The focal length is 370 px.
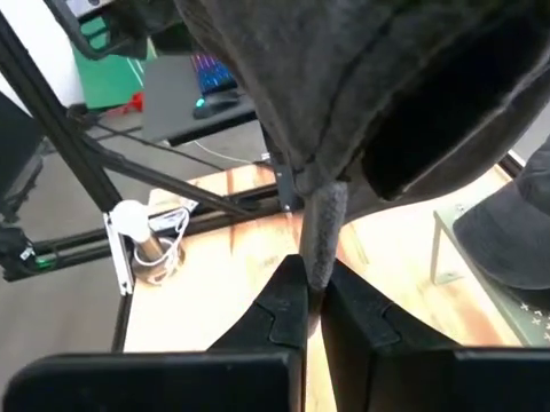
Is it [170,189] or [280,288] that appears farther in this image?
[170,189]

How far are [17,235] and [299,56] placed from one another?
0.852 metres

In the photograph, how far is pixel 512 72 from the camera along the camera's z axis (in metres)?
0.065

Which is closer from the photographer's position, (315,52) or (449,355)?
(449,355)

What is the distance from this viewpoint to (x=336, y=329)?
80 mm

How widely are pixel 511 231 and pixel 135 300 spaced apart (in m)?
0.586

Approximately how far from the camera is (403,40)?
0.066 m

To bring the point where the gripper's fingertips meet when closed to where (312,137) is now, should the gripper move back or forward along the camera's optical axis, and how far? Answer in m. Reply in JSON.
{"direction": "back", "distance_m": 0.029}

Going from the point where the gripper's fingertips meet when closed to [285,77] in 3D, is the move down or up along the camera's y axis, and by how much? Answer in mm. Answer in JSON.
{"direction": "up", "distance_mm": 46}

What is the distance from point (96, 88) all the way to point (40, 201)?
1230mm

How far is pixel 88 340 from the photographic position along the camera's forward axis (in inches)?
66.76

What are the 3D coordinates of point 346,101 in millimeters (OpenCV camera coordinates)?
(14, -21, 74)

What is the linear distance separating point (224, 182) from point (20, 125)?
3154 millimetres

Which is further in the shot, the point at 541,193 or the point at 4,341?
the point at 4,341

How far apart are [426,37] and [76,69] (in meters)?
3.909

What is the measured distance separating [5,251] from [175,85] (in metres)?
0.687

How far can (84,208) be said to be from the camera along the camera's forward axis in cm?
250.0

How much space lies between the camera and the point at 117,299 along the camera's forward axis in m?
0.680

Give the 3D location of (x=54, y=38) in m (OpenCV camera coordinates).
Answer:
(-1.871, -1.423, 3.144)

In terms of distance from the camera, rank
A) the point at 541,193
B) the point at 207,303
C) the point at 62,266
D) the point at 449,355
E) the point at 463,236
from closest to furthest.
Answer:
the point at 449,355
the point at 541,193
the point at 463,236
the point at 207,303
the point at 62,266

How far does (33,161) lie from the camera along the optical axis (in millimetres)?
3168

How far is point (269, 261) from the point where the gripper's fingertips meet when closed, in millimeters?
558

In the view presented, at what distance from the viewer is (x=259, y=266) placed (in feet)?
2.155

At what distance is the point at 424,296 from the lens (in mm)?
545

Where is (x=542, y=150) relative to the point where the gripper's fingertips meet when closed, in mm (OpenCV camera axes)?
(257, -75, 257)

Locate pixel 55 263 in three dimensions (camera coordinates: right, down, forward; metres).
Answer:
(-0.453, 0.120, 0.767)

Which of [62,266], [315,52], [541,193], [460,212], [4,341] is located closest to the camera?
[315,52]
